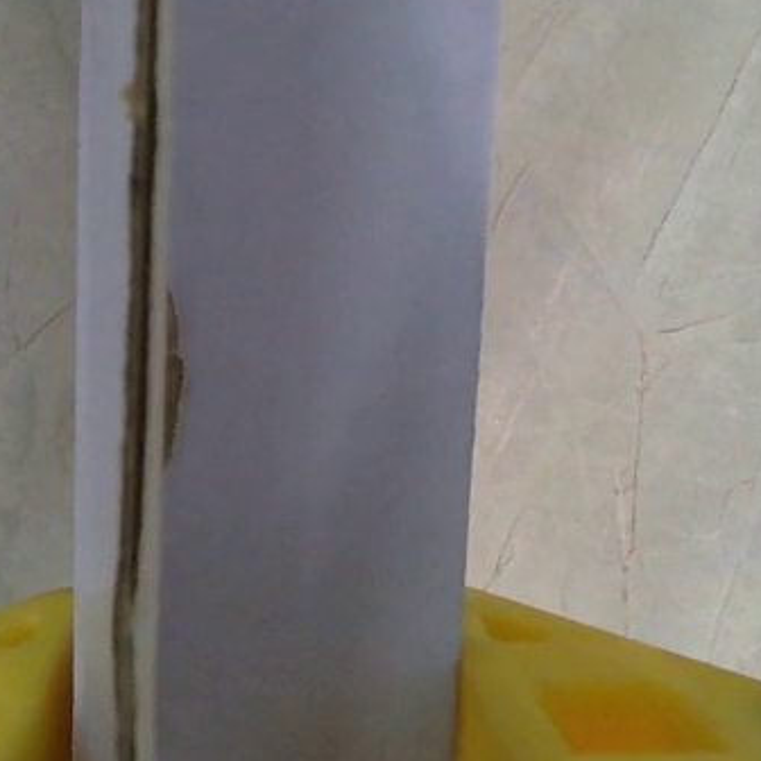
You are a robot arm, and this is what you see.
Q1. For alignment with the box at pixel <300, 209>, what lateral step should the arm take?
A1. Right 0.003 meters

Q2. How should the TCP move vertically in its camera image, up or down, to point straight at the box at pixel <300, 209>?
A2. Up

